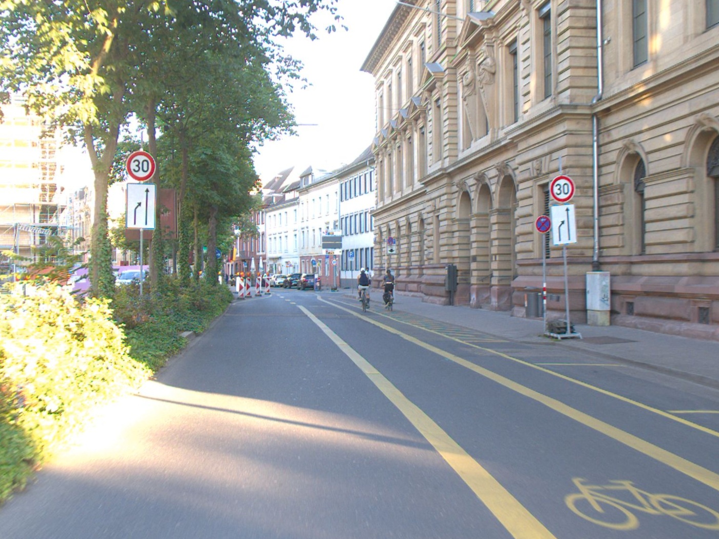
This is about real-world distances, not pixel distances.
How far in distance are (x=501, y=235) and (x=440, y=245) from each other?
9.12 metres

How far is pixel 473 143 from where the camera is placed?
108 ft

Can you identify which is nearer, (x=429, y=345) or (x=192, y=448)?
(x=192, y=448)

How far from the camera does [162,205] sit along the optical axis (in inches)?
739

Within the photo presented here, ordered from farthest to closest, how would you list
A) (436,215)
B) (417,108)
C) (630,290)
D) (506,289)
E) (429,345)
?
1. (417,108)
2. (436,215)
3. (506,289)
4. (630,290)
5. (429,345)

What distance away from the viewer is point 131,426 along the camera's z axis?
813 cm

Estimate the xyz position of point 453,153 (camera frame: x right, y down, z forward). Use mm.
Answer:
(4160, -4912, 36876)

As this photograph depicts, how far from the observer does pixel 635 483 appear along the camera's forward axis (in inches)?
246

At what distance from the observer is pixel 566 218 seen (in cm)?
1912

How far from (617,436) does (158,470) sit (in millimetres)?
4354

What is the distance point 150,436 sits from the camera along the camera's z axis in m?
7.75

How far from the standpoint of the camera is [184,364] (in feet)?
43.3

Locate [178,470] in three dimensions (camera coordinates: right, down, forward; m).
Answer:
(-1.41, 1.49, 6.44)

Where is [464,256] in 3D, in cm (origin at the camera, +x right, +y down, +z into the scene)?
(454, -55, 3586)

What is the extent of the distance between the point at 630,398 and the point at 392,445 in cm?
445

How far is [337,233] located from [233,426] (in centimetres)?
6742

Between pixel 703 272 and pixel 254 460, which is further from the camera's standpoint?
pixel 703 272

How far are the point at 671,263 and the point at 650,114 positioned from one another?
364cm

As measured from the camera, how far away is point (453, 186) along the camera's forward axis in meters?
36.6

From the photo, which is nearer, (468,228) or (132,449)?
(132,449)

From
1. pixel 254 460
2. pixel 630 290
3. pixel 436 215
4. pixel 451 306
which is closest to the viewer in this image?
pixel 254 460

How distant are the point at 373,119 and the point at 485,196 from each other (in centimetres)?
3086

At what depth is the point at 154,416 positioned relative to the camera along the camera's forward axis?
878 centimetres
